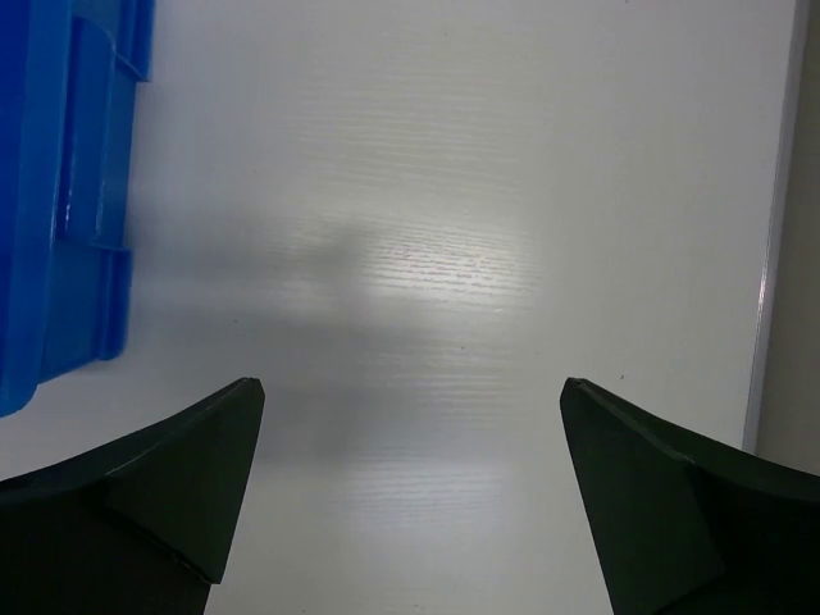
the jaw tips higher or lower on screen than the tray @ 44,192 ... lower
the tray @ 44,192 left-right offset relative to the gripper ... left 11.7 cm
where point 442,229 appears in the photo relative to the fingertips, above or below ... above
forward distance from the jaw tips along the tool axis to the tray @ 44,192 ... 5.4 cm
